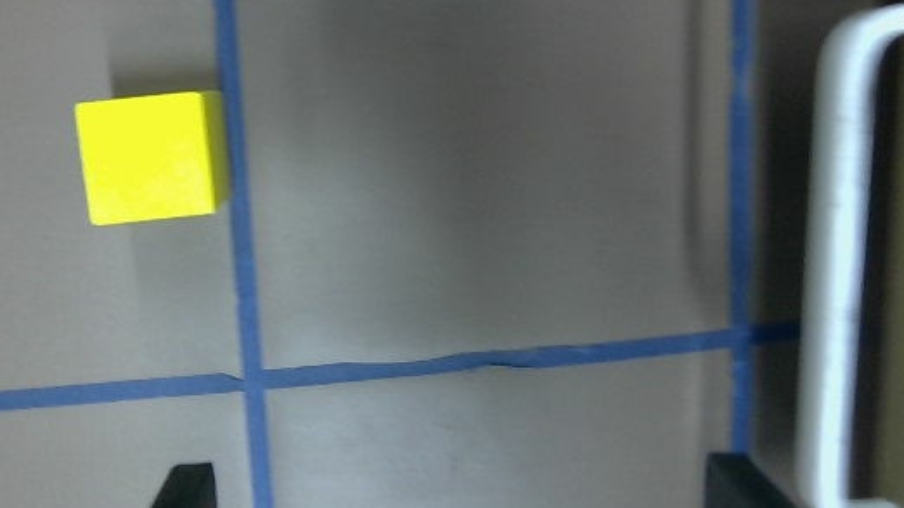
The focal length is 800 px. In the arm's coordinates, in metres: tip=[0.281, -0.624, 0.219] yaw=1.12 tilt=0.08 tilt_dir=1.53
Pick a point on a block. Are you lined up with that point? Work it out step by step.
Block: at (151, 149)
Going straight down, the gripper lands at: (386, 271)
Gap right in the image ≈ -0.096 m
Gap up in the image ≈ 0.063 m
Image right, in the arm's axes = (cos(yaw), sin(yaw)) = (cos(1.12), sin(1.12)) = (0.436, 0.900)
Image up, in the arm's axes = (-sin(yaw), cos(yaw)) = (-0.900, 0.436)
Move = gap right × image right + gap up × image up = -0.096 × (0.436, 0.900) + 0.063 × (-0.900, 0.436) = (-0.099, -0.059) m
Target = tip + move = (0.281, -0.624) + (-0.099, -0.059) = (0.182, -0.683) m
Distance to move = √((-0.099)² + (-0.059)²) = 0.115 m
Lined up (within 0.02 m)? 0.115 ≥ 0.02, so no
